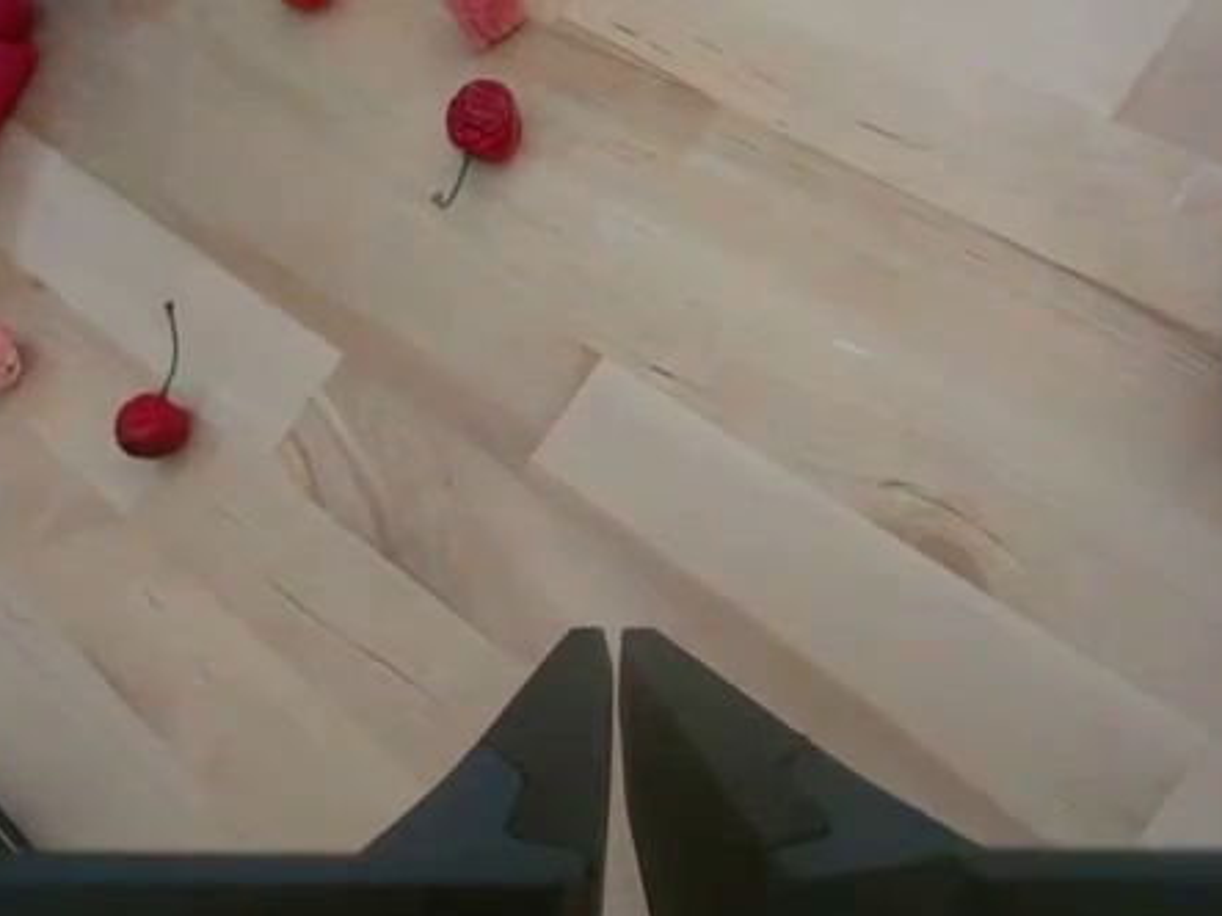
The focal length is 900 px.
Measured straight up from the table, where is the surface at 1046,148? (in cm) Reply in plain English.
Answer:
Its height is 0.0 centimetres.
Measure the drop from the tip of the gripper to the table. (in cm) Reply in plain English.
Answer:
The tips are 15.3 centimetres up.
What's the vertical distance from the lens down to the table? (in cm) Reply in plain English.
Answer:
It's 26.2 centimetres up.
